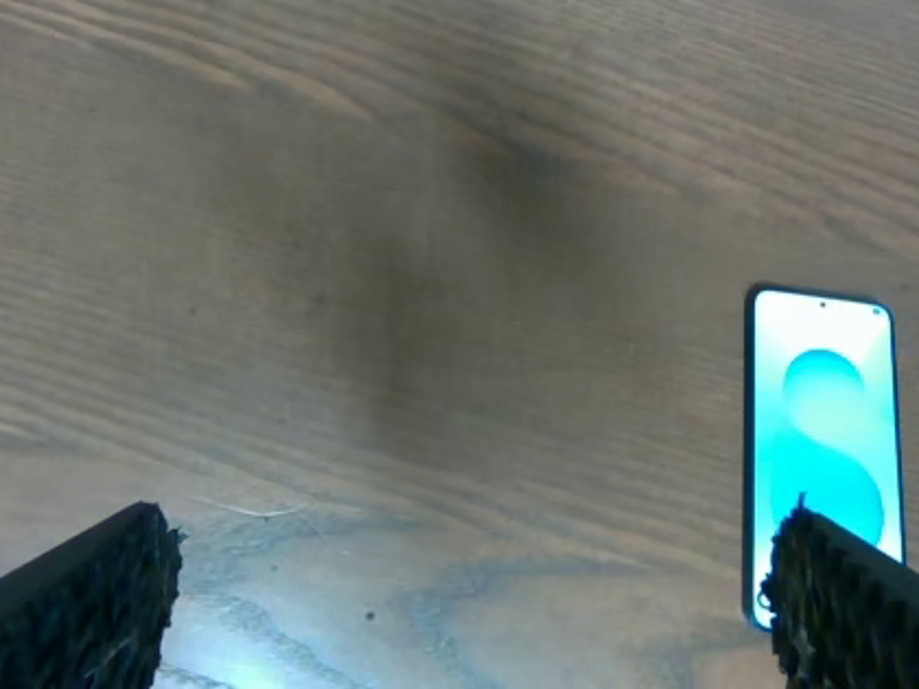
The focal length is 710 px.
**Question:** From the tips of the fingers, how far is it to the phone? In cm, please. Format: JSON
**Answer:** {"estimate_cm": 29.6}

